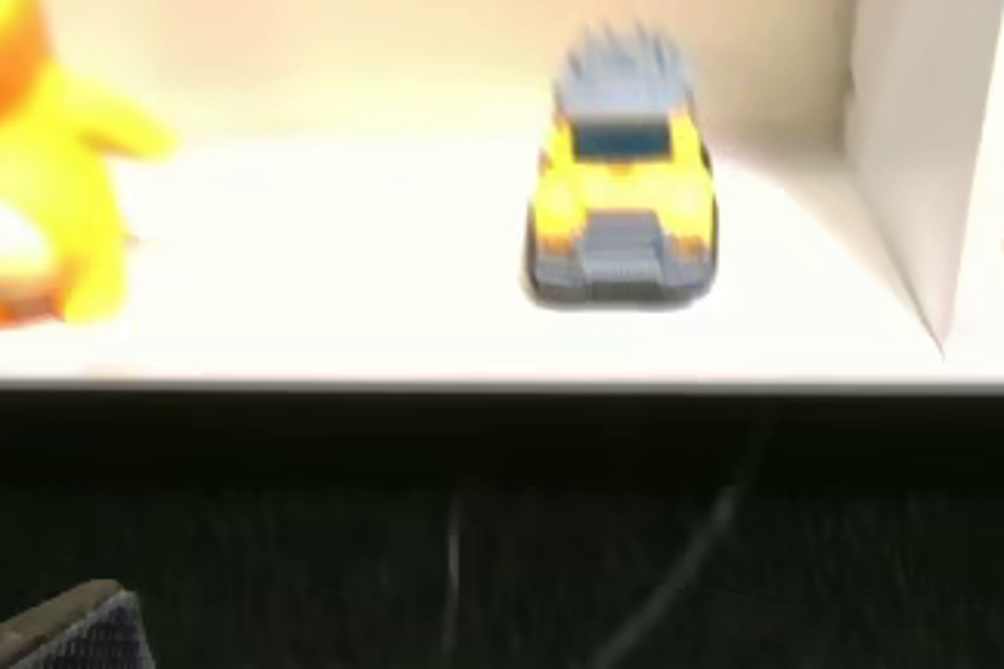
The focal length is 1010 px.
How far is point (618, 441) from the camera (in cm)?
43.4
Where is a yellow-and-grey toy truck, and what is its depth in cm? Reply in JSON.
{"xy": [624, 202], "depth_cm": 31.2}
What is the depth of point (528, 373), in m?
0.30
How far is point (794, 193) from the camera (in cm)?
41.0
